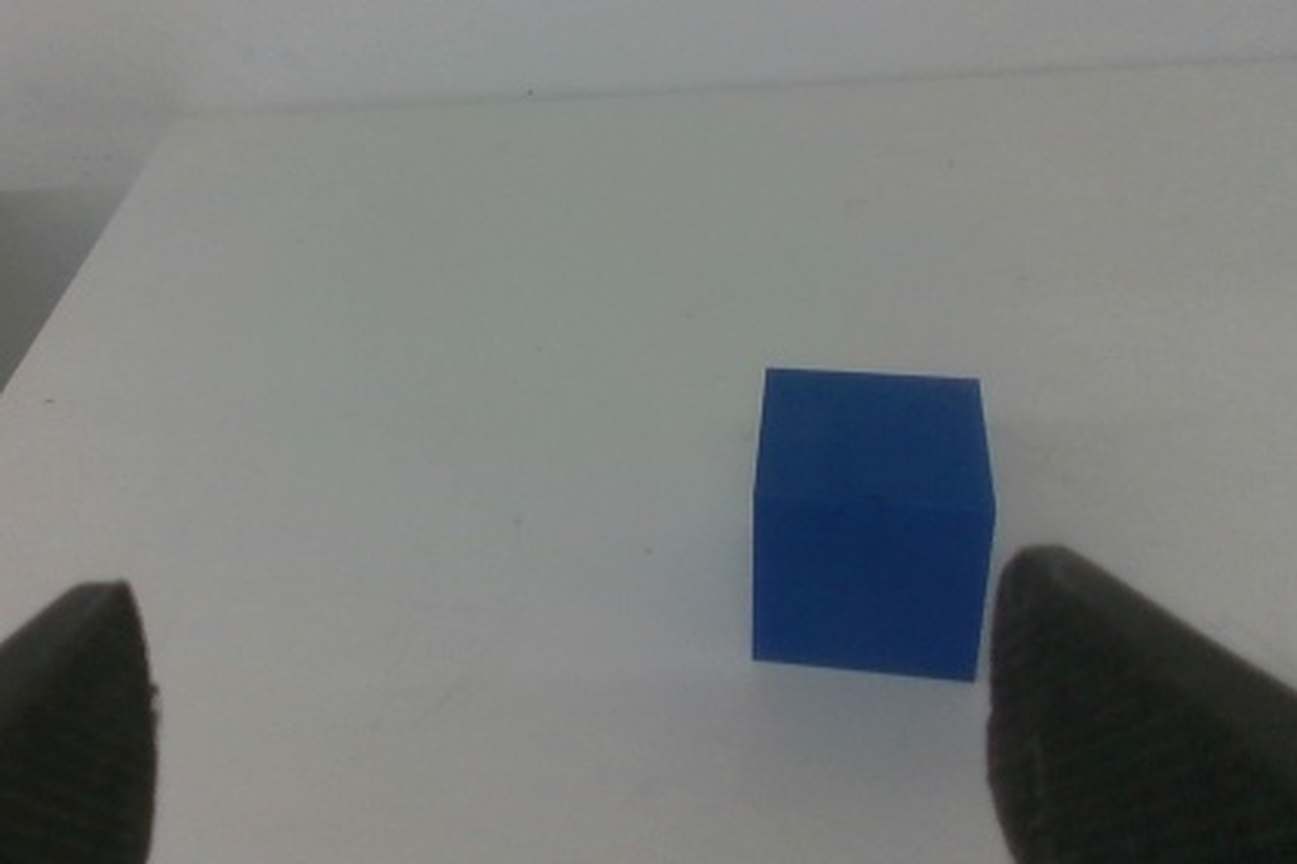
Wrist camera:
The blue cube measures 0.050 m across.
The range from the camera to the blue cube is 0.303 m.
